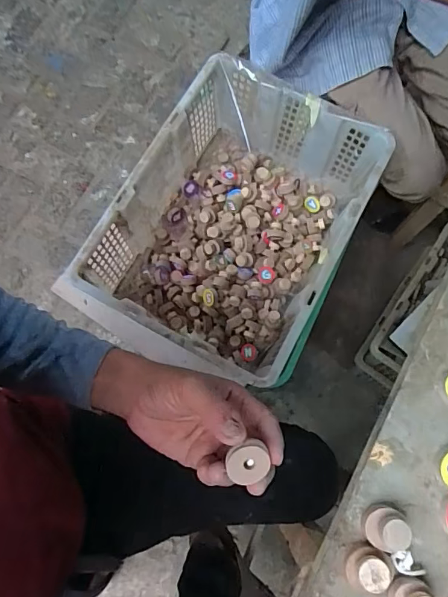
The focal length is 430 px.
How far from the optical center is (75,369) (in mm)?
394

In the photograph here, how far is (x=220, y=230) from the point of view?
0.780m

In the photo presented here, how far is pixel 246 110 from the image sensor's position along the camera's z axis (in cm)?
85.4

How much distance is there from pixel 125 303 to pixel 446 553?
19.82 inches

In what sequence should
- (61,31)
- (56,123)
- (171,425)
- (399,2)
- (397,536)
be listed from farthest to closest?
(61,31) > (56,123) > (399,2) > (171,425) > (397,536)

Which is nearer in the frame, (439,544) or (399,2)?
(439,544)

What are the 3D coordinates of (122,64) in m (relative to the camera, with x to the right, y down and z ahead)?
(-0.338, -0.781, 1.464)

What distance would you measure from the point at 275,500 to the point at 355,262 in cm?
83.7

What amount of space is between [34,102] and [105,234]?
3.243 ft

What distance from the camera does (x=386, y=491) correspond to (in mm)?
306

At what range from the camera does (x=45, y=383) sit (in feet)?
1.331

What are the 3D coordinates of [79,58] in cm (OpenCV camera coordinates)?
(-49.1, -81.2, 148.9)

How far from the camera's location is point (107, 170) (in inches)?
51.98

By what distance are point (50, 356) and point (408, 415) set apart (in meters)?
0.313

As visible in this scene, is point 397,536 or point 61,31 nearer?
point 397,536

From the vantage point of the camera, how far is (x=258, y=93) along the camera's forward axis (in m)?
0.805

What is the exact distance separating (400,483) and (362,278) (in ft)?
3.179

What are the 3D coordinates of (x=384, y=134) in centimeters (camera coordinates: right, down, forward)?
(26.9, -27.4, 72.7)

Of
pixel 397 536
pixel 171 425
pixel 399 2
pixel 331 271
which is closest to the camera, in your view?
pixel 397 536

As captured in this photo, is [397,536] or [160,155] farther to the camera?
[160,155]

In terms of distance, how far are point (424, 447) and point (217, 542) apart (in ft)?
1.936

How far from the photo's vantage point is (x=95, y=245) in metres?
0.691

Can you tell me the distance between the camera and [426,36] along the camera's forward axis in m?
0.798
